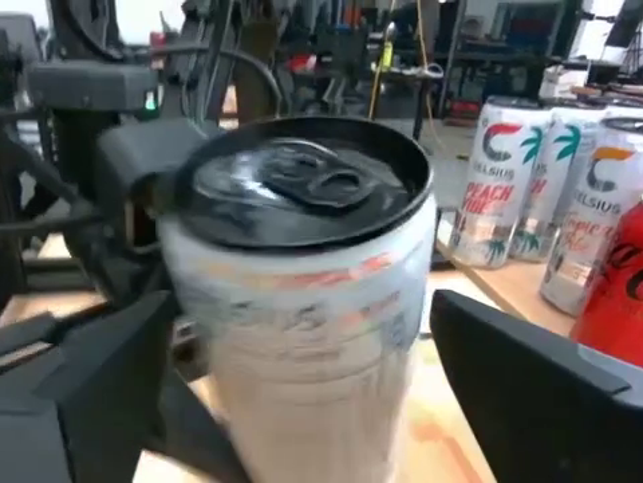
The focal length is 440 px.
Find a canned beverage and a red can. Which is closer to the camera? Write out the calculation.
Canned beverage: at (575, 114), depth ≈ 37.9 cm
Red can: at (640, 317), depth ≈ 26.4 cm
Compare the depths: 26.4 < 37.9
Closer to the camera: red can
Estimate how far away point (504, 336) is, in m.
0.080
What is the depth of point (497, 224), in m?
0.405
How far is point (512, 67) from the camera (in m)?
4.382
